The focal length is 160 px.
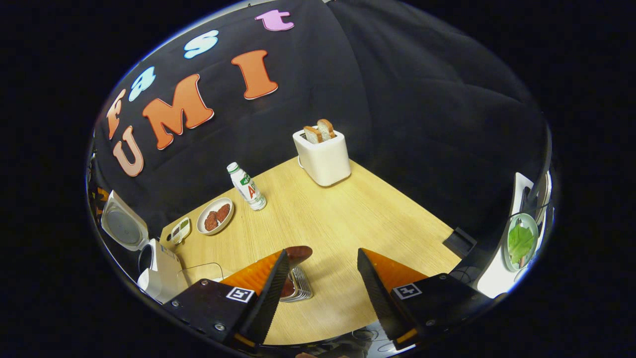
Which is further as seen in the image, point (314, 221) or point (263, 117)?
point (263, 117)

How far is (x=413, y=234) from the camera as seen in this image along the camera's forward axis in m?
0.299

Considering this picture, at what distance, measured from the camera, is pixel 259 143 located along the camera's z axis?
741 millimetres

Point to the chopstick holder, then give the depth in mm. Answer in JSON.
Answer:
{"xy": [301, 291], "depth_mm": 207}

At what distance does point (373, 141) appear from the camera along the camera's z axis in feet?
2.944

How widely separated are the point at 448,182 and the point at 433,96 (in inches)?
17.60

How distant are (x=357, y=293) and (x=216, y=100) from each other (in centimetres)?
90.8

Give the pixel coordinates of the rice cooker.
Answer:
(164,271)

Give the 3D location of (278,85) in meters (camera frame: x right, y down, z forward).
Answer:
(-0.196, -0.520, 0.607)

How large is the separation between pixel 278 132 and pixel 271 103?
0.171m

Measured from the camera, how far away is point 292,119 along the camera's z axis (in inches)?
29.15

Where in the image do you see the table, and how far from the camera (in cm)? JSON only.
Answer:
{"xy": [348, 219], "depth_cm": 39.8}

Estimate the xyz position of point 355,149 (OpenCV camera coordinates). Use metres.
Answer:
(0.218, -0.230, 0.949)

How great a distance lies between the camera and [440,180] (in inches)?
24.19

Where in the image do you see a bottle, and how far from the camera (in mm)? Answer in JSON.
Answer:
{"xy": [246, 186], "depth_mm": 470}

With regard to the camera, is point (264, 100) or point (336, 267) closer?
point (336, 267)

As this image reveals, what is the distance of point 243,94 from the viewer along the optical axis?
56.8 cm

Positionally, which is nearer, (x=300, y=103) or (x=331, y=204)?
(x=331, y=204)

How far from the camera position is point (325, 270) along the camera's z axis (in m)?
0.295

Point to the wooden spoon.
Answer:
[297,252]

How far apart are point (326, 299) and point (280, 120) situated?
80.5cm

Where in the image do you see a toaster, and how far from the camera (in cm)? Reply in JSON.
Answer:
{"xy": [323, 156], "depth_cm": 44.8}

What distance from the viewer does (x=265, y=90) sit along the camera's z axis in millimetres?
601
